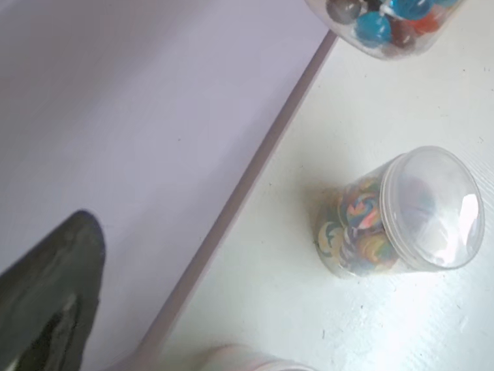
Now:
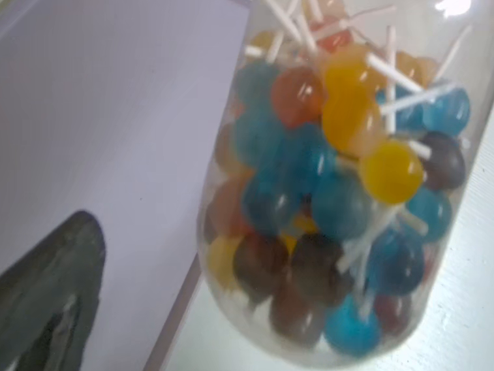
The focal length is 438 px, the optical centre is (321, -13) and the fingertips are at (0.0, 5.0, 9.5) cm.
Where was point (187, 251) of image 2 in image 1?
[228, 184]
